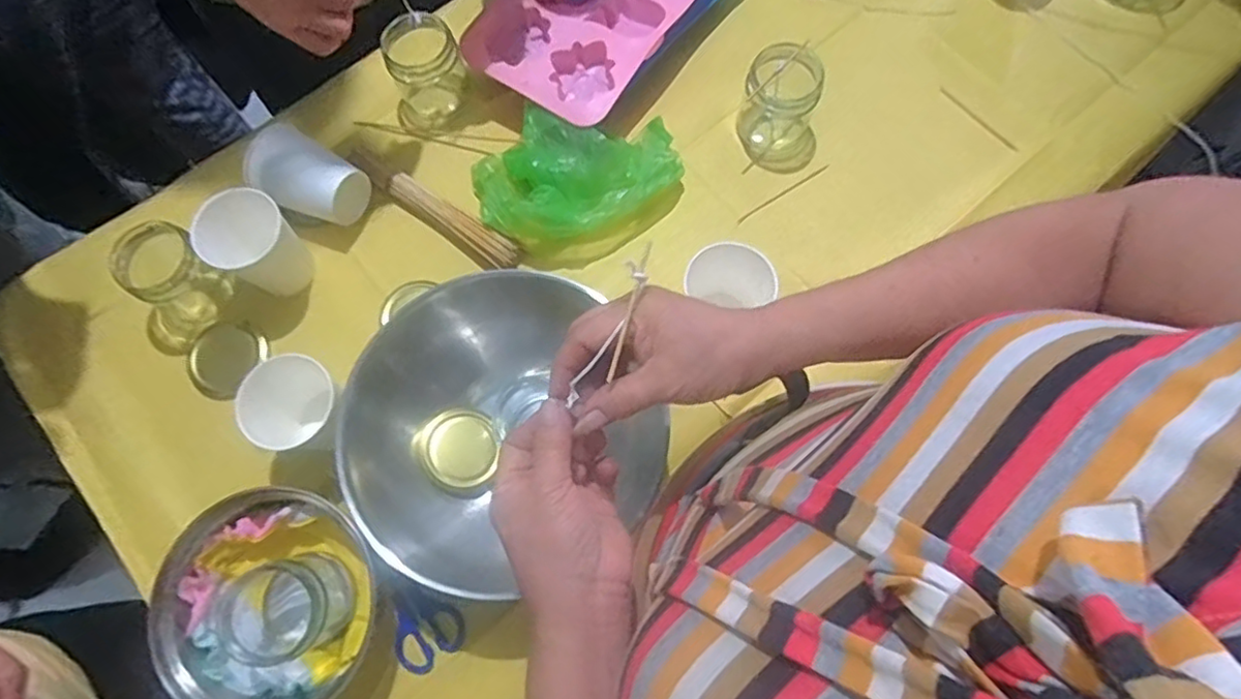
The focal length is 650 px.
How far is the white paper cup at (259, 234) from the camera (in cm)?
58.8
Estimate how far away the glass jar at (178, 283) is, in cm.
58.2
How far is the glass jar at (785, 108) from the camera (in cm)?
62.4
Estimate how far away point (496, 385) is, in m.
0.484
